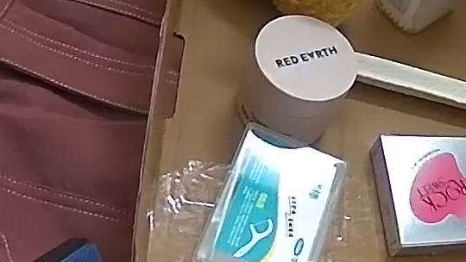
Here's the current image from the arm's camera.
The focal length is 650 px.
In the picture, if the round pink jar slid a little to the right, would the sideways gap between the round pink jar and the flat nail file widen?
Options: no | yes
no

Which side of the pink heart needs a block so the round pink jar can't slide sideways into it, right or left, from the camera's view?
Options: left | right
left

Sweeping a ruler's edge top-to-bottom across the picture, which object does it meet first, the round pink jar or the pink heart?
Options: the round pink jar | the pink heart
the round pink jar

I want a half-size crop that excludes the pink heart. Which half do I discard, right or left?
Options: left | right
right

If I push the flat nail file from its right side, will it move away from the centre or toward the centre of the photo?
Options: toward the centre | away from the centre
toward the centre

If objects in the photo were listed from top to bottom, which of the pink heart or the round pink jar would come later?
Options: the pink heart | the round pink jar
the pink heart

